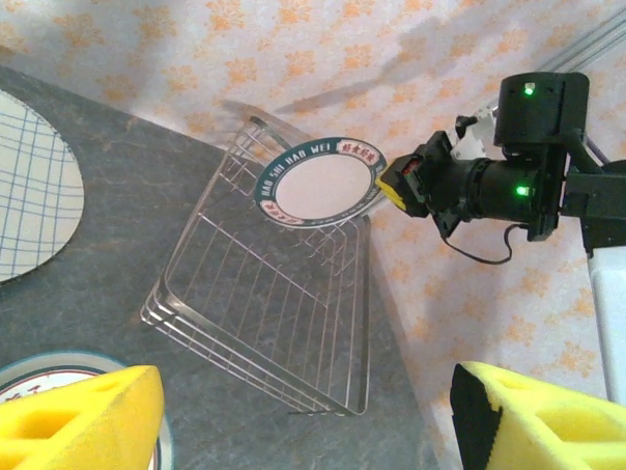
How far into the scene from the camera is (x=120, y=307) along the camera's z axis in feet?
1.55

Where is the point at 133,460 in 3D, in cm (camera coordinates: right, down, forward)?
(-3.7, 4.6, 8.1)

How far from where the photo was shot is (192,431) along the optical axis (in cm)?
46.4

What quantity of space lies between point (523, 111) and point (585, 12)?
53.1 cm

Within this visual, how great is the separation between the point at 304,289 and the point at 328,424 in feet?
0.73

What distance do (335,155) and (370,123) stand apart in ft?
0.93

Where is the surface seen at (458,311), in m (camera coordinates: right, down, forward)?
(0.301, 0.159, 0.850)

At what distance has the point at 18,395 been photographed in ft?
1.14

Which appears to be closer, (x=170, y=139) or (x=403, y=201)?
(x=403, y=201)

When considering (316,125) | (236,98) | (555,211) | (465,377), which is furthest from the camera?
(316,125)

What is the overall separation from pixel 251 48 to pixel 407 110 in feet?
1.14

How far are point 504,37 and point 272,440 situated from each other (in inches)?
29.09

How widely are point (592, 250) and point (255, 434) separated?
0.43 meters

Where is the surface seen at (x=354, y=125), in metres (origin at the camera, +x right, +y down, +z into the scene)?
(0.082, -0.216, 0.804)

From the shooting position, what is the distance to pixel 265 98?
688 millimetres

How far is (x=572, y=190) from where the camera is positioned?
1.036 ft

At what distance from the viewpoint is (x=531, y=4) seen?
2.154 feet

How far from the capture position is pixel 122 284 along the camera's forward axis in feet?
1.61

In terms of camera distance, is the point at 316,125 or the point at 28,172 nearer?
the point at 28,172

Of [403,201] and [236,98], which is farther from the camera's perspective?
[236,98]

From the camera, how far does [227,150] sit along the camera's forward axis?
0.74 meters

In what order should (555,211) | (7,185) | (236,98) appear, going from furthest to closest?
1. (236,98)
2. (7,185)
3. (555,211)

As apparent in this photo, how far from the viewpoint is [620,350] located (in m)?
0.32
